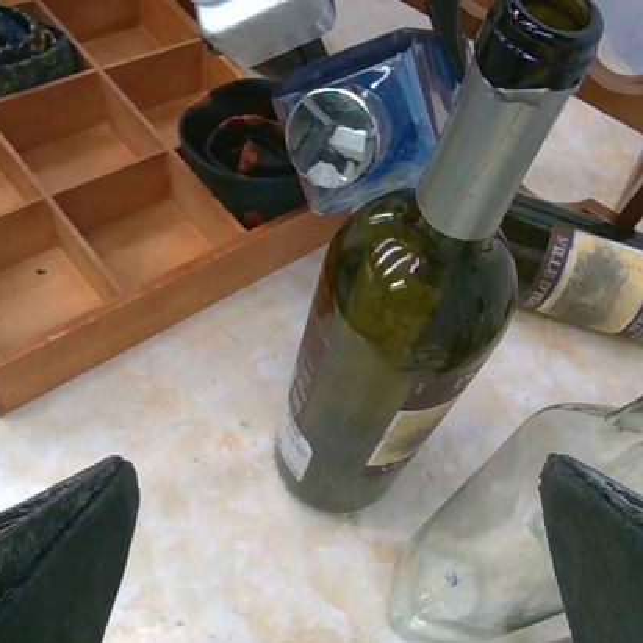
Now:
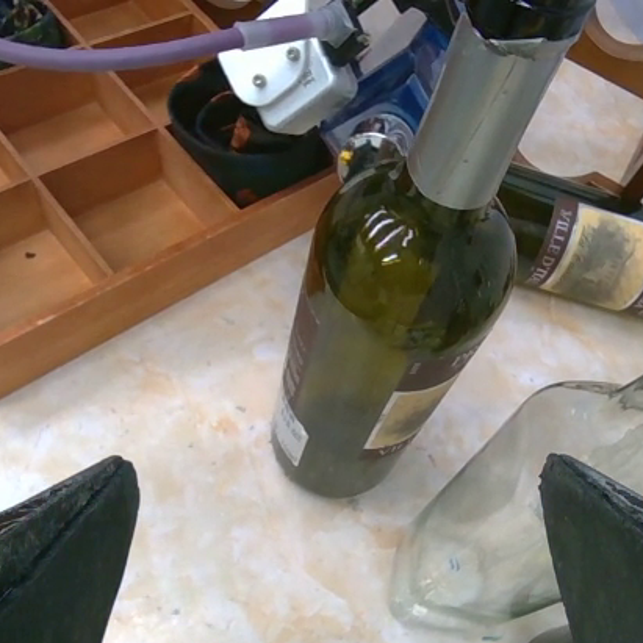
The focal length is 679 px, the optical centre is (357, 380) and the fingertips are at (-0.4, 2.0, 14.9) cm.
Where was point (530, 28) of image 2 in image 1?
[534, 78]
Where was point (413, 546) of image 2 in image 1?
[412, 561]
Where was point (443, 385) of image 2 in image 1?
[445, 405]
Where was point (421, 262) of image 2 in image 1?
[427, 288]
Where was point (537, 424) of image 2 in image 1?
[535, 444]
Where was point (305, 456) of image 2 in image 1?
[309, 471]
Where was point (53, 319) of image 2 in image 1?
[65, 335]
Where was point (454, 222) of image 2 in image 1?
[459, 252]
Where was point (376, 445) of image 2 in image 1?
[378, 462]
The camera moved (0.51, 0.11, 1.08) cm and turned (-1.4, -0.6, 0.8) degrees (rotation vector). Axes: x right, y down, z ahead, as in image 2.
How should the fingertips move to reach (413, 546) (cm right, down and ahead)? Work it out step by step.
Match in image 1: (412, 561)
Lens distortion: small
Without the rotation = (412, 561) rotated by (1.4, 0.6, -0.8) degrees = (421, 543)
Parallax in x = 421 - 413 = 8 px, too small to triangulate
Estimated depth ~ 33.5 cm
Right of the camera = (x - centre x) * depth / focal length = (413 - 357) * 33.5 / 679 = 2.8 cm
Down from the camera = (y - centre y) * depth / focal length = (546 - 380) * 33.5 / 679 = 8.2 cm
Offset = (right, down, depth) - fingertips = (2.8, 8.2, 33.5) - (-0.4, 2.0, 14.9) = (3.2, 6.2, 18.6) cm
Between the fingers? no
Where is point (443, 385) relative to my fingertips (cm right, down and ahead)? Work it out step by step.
Match in image 1: (445, 405)
Lens distortion: small
Without the rotation = (445, 405) rotated by (1.4, 0.6, -0.8) degrees = (452, 387)
Parallax in x = 452 - 443 = 9 px, too small to triangulate
Estimated depth ~ 26.7 cm
Right of the camera = (x - centre x) * depth / focal length = (443 - 357) * 26.7 / 679 = 3.4 cm
Down from the camera = (y - centre y) * depth / focal length = (385 - 380) * 26.7 / 679 = 0.2 cm
Offset = (right, down, depth) - fingertips = (3.4, 0.2, 26.7) - (-0.4, 2.0, 14.9) = (3.8, -1.8, 11.8) cm
Between the fingers? no
